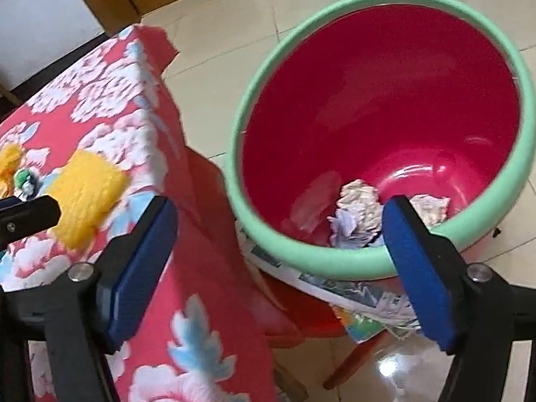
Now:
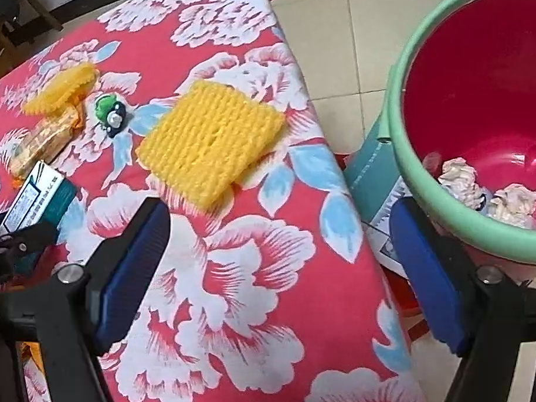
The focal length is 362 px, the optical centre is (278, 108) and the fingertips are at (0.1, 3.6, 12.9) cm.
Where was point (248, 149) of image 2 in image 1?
[97, 200]
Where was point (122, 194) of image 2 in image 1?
[33, 245]
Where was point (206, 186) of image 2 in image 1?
[69, 230]
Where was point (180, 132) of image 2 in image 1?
[62, 193]
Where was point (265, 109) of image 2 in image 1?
[110, 168]
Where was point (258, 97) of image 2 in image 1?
[117, 158]
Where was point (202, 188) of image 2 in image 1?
[66, 232]
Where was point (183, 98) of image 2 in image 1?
[69, 165]
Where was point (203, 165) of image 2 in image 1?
[71, 215]
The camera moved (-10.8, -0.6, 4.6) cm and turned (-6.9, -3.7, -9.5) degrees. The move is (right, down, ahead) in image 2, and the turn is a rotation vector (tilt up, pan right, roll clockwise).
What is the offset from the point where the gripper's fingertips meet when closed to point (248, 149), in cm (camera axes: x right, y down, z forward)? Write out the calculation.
In image 1: (97, 200)
Lens distortion: too large to triangulate
Estimated depth ≈ 20.5 cm
Right of the camera = (x − centre x) × depth ÷ focal length = (248 − 278) × 20.5 ÷ 362 = -1.7 cm
Down from the camera = (y − centre y) × depth ÷ focal length = (149 − 108) × 20.5 ÷ 362 = 2.3 cm
Offset = (right, down, depth) − fingertips = (-1.7, 2.3, 20.5) − (0.1, 3.6, 12.9) = (-1.8, -1.3, 7.6) cm
Between the fingers? no
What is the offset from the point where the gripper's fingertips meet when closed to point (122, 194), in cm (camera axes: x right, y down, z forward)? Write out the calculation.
In image 1: (33, 245)
Lens distortion: too large to triangulate
Estimated depth ≈ 23.2 cm
Right of the camera ≈ -10.9 cm
Down from the camera ≈ 6.1 cm
Offset = (right, down, depth) − fingertips = (-10.9, 6.1, 23.2) − (0.1, 3.6, 12.9) = (-11.0, 2.5, 10.3) cm
Between the fingers? no
